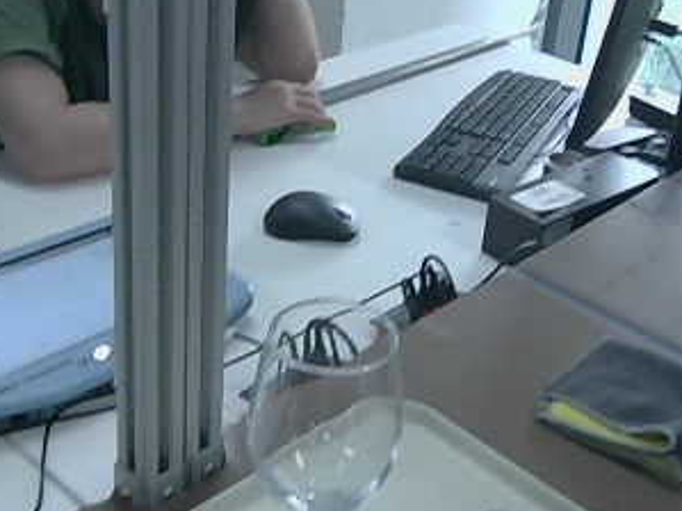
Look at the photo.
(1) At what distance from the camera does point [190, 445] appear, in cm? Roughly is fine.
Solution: 67
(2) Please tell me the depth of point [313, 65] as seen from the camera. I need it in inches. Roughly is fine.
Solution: 59
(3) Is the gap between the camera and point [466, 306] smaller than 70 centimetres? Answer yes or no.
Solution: no
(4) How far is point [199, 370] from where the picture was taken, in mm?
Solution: 649
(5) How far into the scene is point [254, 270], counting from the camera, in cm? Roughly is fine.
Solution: 108
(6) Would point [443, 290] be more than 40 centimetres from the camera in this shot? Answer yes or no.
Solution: yes
